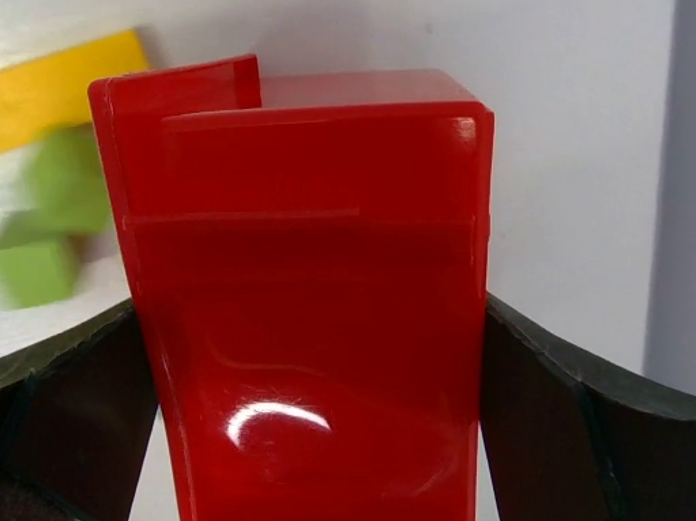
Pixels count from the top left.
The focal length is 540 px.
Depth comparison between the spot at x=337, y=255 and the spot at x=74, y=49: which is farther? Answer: the spot at x=74, y=49
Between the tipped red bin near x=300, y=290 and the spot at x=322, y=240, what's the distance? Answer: 1.2 cm
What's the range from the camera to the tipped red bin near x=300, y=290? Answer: 11.0 cm
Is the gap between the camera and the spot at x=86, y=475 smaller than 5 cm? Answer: no
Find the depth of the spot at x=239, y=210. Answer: 10.3 cm
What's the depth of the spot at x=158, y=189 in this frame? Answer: 10.3 cm
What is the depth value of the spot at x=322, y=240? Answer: 10.5 cm
